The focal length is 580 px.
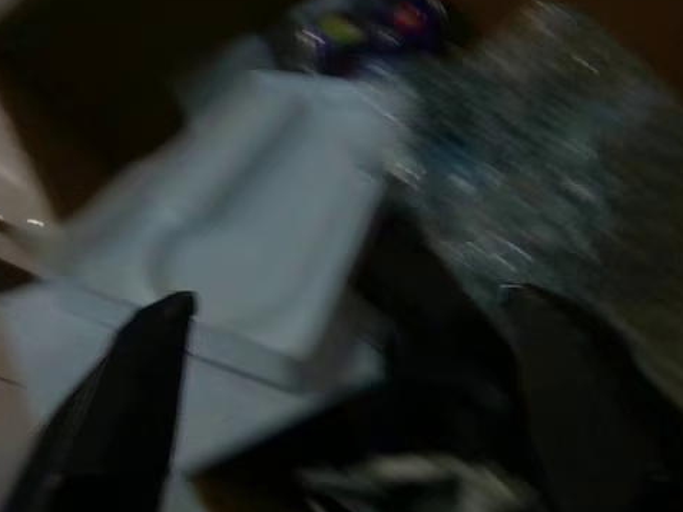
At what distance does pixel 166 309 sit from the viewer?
98mm

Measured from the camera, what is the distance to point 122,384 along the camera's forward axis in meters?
0.081

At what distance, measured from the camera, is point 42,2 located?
39.3 cm

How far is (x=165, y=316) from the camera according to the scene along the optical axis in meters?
0.096

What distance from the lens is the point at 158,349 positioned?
0.294 ft

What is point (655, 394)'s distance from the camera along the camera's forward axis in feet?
0.267

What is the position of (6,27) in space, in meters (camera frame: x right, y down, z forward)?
(-0.238, -0.162, 0.386)

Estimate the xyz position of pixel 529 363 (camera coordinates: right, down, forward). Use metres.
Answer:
(0.031, 0.018, 0.100)

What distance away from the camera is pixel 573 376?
0.088 m

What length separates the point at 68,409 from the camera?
0.252 feet

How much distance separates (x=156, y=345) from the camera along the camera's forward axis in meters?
0.090
